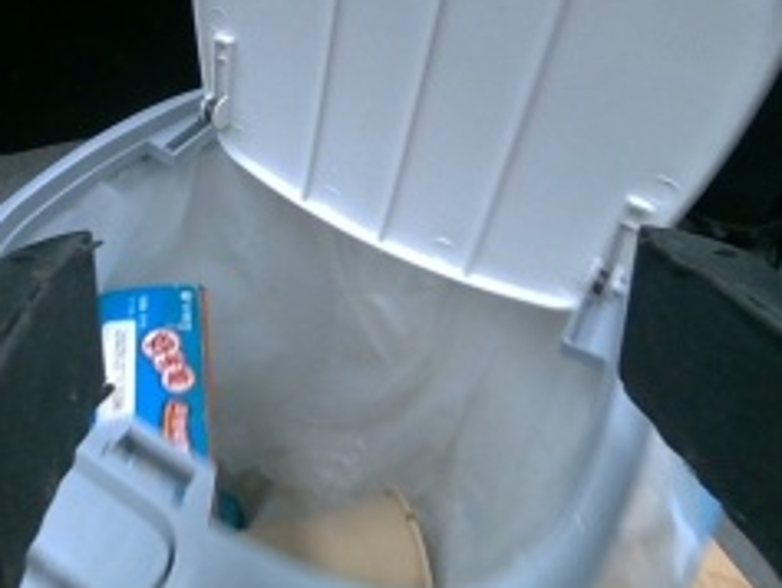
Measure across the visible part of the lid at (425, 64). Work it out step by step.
Actual span ≈ 17.1 cm
Edge pixels: (206, 64), (777, 64)
Span in the image = 777 - 206 = 571 px
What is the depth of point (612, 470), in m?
0.165
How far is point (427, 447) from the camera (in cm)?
31.6
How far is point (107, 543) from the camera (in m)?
0.140
